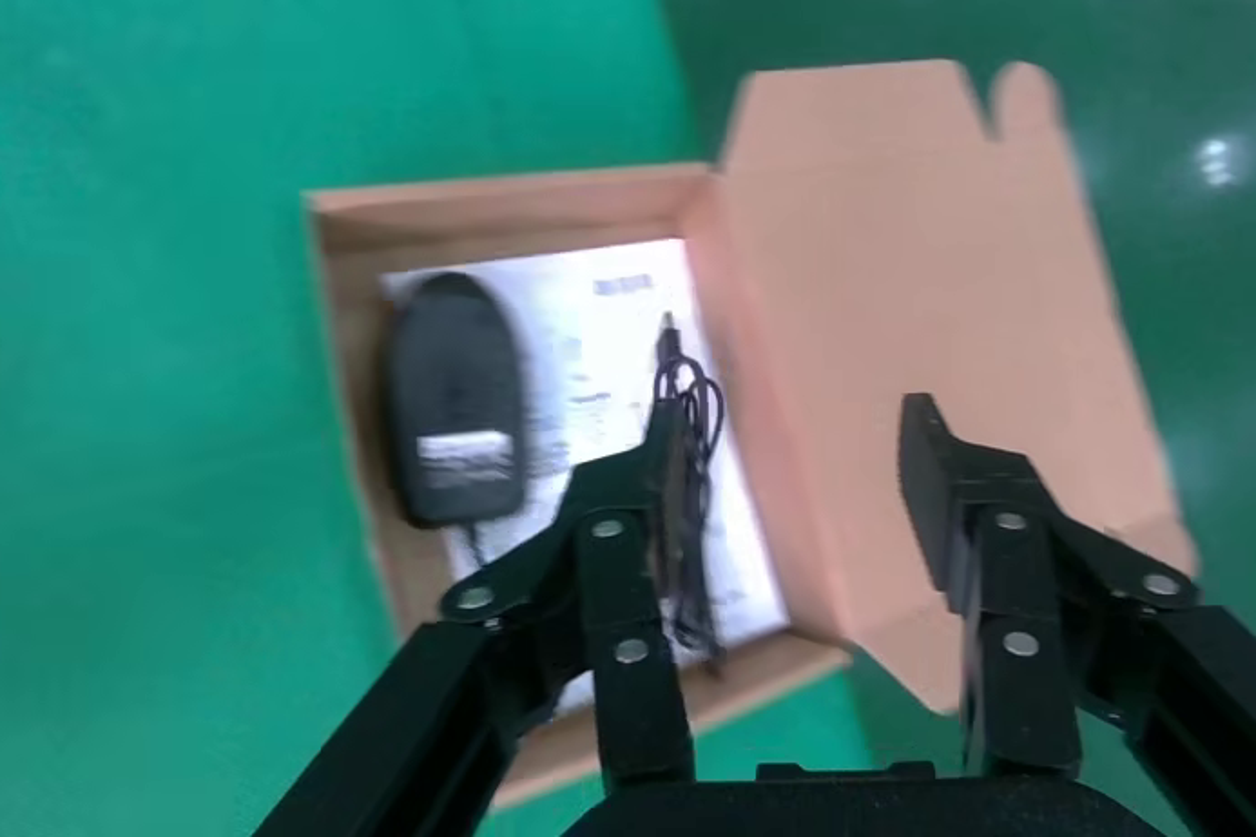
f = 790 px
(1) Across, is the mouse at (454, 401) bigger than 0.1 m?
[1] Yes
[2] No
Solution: [2]
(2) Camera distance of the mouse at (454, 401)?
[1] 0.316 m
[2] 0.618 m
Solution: [1]
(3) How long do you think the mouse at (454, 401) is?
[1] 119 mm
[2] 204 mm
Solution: [1]
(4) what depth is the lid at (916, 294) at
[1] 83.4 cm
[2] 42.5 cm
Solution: [2]
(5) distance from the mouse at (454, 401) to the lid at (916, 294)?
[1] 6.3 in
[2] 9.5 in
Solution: [2]
